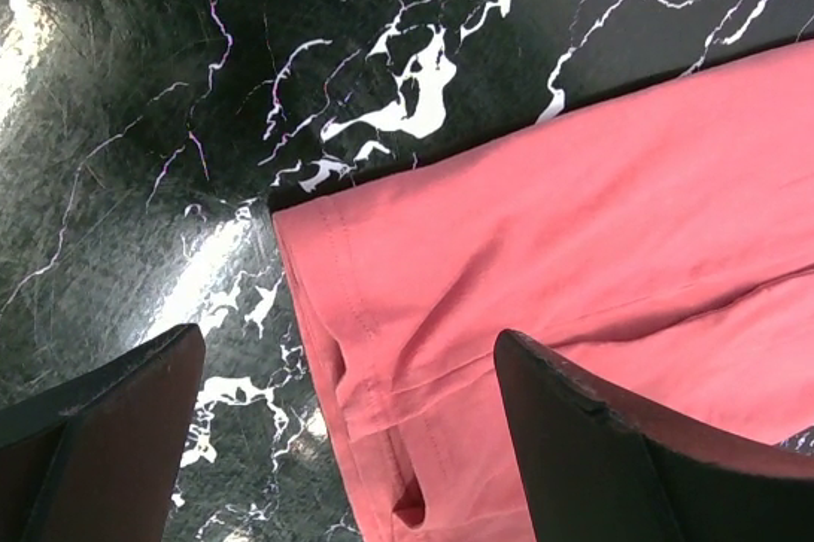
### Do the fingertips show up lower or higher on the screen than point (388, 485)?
higher

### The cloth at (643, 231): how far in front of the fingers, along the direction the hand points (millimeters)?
105 millimeters

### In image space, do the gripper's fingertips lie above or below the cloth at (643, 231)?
below

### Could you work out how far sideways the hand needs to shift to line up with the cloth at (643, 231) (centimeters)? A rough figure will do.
right by 13 centimeters

